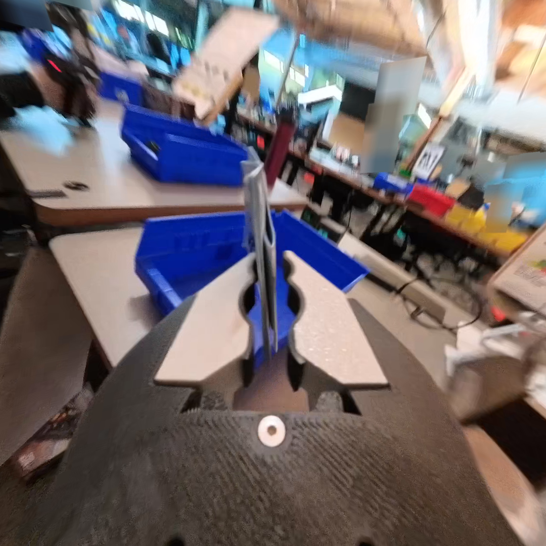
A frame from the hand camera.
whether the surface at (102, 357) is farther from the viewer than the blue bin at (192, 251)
nope
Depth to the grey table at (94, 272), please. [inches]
12.4 inches.
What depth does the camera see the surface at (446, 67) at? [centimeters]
393.9 centimeters or so.
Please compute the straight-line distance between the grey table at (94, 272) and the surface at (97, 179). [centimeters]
Best guess: 24.3 centimeters.
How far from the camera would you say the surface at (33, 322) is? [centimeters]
Somewhere near 43.1 centimeters.
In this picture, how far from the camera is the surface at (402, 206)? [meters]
Close to 1.574 meters.
